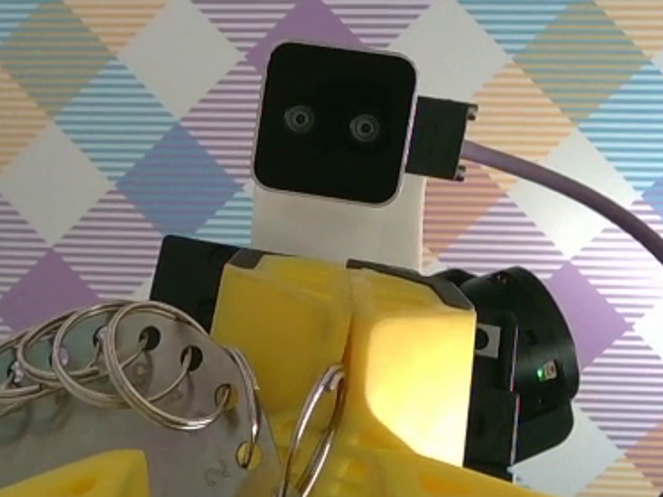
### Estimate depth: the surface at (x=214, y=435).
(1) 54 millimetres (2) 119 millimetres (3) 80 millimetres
2

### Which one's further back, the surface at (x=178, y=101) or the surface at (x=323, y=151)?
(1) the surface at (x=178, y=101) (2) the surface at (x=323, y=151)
1

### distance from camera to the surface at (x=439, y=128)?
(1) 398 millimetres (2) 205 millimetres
2

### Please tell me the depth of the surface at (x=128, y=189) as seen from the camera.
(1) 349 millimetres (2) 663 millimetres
2

